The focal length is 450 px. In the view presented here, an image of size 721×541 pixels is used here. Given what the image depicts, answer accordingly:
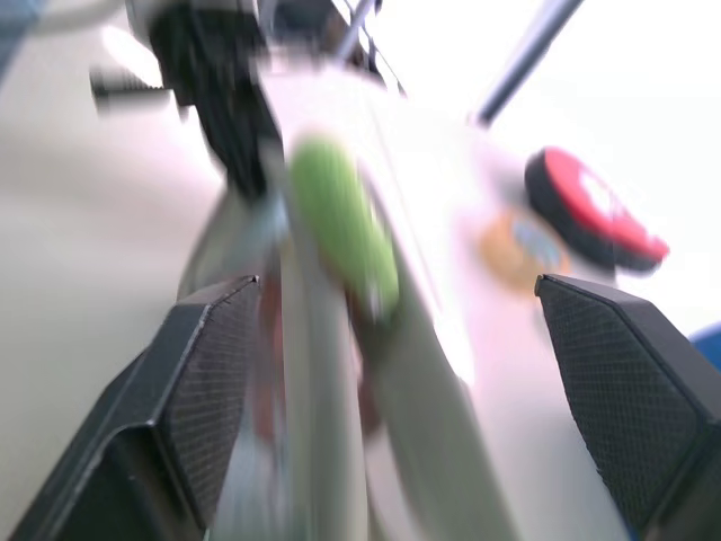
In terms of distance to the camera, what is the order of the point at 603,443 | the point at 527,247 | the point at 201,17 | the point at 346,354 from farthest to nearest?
1. the point at 527,247
2. the point at 201,17
3. the point at 346,354
4. the point at 603,443

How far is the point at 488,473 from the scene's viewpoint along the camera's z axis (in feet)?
0.47

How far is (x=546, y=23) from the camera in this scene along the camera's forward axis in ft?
3.46

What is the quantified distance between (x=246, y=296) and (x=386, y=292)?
0.258 ft

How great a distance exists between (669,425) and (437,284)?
399mm

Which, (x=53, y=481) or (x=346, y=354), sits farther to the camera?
(x=346, y=354)

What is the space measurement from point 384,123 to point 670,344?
606 millimetres

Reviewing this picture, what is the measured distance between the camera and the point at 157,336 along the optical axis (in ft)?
0.22

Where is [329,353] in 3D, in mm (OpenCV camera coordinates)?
(-9, 27, 147)

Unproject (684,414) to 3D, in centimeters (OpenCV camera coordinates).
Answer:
(4.3, 1.9, 5.8)

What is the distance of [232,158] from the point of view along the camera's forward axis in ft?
0.73

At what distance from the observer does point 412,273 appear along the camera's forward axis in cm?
19.1

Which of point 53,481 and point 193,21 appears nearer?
point 53,481

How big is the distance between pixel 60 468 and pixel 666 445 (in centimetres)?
7.9

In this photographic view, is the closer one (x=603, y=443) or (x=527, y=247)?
(x=603, y=443)

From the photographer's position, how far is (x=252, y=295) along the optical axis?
0.331 feet

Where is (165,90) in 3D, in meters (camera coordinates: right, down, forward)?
(-0.097, -0.091, 0.226)

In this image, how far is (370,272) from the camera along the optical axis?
0.16 metres

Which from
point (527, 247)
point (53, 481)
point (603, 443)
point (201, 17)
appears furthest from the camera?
point (527, 247)

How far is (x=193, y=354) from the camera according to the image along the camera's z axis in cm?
6.5

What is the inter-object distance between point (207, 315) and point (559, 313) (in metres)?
0.07

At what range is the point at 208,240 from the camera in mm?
254

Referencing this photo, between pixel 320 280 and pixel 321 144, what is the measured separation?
0.167 feet
